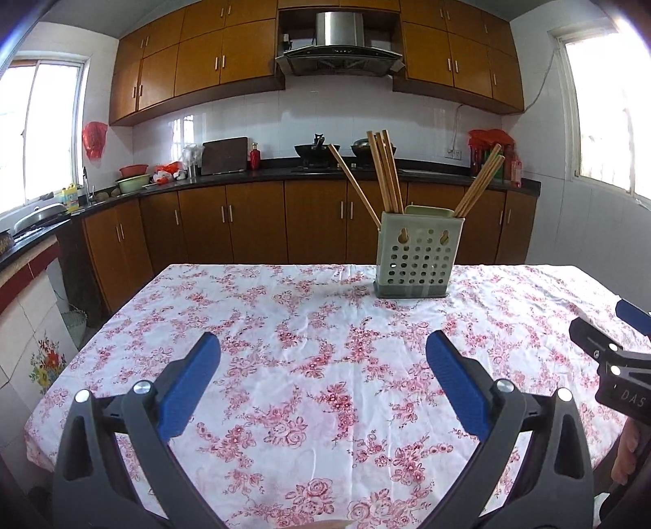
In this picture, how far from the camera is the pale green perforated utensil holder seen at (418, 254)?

0.37 m.

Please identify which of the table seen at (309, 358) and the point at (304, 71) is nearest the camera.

The table seen at (309, 358).

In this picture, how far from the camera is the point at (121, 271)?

1.32 m.

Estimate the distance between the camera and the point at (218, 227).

1.56 m.

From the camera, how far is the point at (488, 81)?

1.24 m.

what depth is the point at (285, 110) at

1.76 m.

